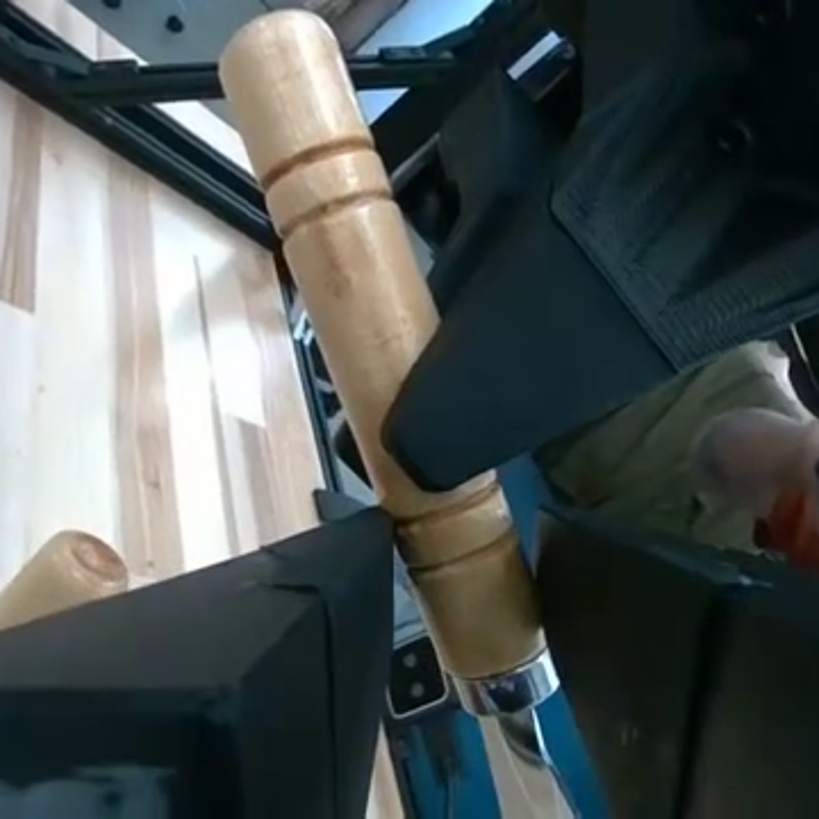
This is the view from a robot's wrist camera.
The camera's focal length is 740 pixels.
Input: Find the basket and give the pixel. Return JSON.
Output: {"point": null}
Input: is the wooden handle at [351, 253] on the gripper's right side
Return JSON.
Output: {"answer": false}
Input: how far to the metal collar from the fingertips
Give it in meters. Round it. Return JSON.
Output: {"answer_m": 0.02}
